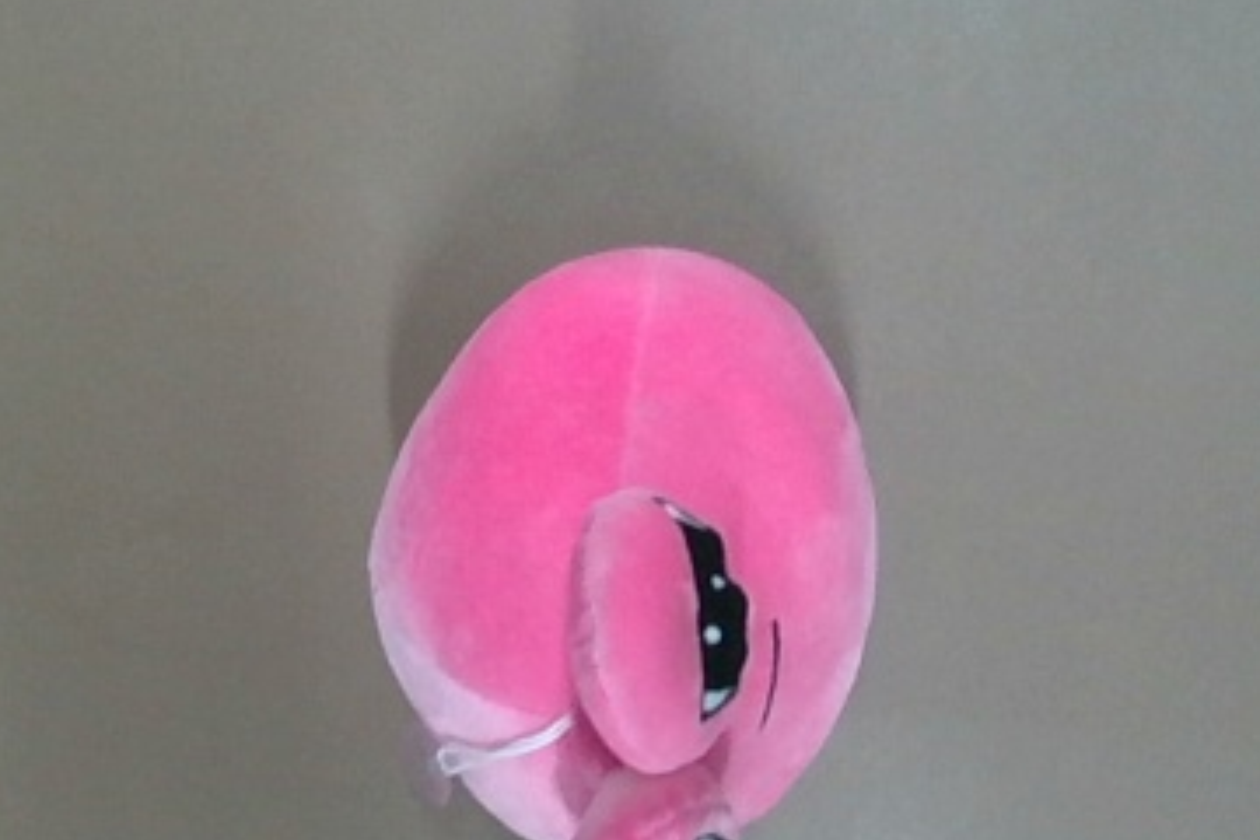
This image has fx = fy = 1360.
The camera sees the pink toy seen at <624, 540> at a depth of 30.6 cm.
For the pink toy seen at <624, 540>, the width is 15.4 cm.
